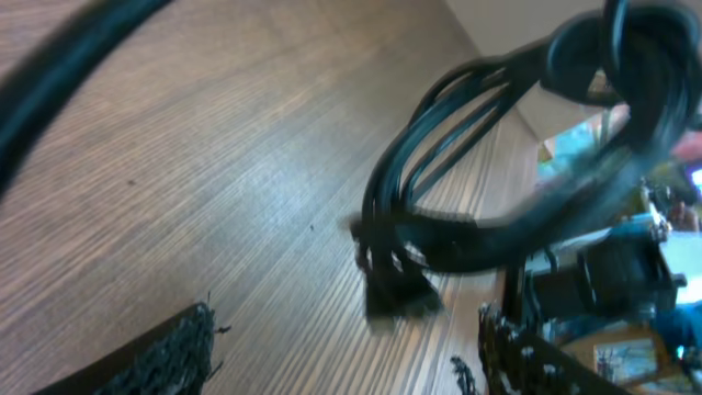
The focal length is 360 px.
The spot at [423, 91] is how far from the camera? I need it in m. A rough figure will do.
0.53 meters.
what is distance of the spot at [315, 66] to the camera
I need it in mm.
381 millimeters.
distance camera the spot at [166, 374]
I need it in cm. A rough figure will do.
7 centimeters.
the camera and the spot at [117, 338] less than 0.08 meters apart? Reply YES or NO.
NO.
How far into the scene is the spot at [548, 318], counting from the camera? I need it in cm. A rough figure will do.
44 centimeters.
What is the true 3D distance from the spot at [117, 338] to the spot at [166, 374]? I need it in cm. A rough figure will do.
14 centimeters.
